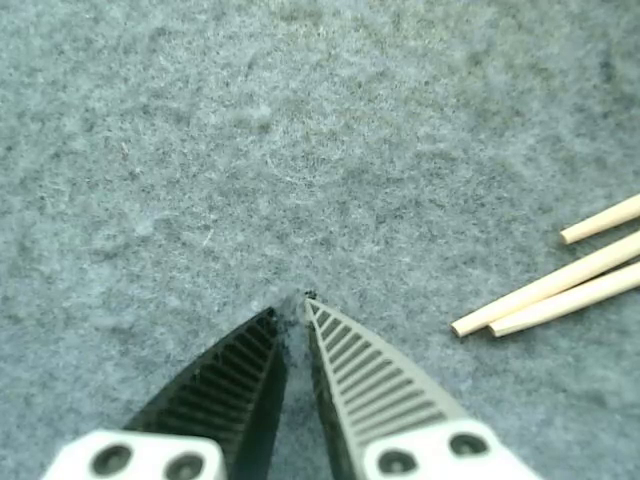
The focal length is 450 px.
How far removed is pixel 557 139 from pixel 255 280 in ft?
0.319

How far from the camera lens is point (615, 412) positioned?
0.125m

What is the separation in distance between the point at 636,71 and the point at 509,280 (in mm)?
72

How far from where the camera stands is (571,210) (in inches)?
5.11

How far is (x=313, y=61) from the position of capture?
0.455 ft

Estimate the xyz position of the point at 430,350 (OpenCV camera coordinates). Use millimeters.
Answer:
(32, 32, 130)

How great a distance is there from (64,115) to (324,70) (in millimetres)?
84

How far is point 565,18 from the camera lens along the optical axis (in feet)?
0.439

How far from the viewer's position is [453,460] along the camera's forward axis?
70 mm

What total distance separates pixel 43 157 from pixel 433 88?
0.123 metres

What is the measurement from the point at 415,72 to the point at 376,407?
97 millimetres

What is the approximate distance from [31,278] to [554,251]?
157mm

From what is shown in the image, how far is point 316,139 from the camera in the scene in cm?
13.7

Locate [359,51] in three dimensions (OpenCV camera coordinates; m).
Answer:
(0.012, -0.057, 0.138)

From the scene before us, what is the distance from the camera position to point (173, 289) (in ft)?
0.449

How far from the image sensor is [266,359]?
11.0cm

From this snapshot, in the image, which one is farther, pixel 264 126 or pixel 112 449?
pixel 264 126

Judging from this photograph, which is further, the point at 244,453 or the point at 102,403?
the point at 102,403

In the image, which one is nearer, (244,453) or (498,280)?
(244,453)

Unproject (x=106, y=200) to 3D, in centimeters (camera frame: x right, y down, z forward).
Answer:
(-6.6, -1.2, 14.1)

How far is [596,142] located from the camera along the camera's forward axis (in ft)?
0.428
